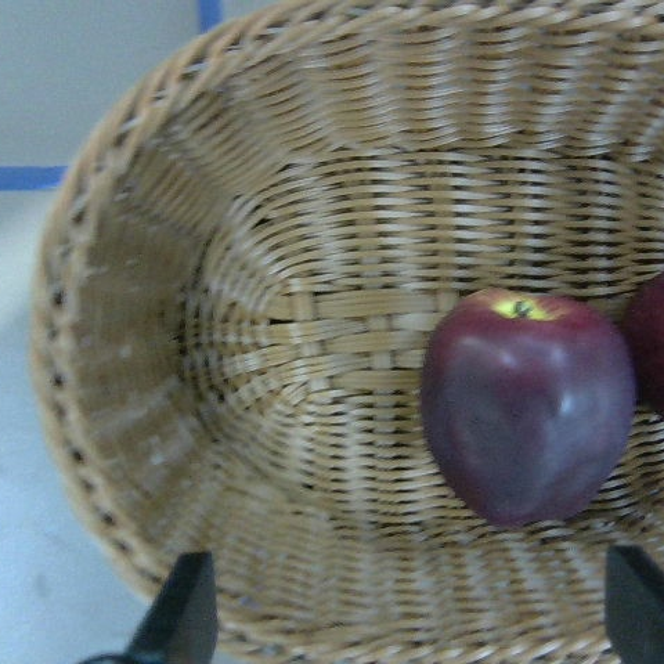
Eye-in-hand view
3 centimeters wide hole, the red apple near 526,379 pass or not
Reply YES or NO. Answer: NO.
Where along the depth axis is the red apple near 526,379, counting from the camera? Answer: Around 22.2 centimeters.
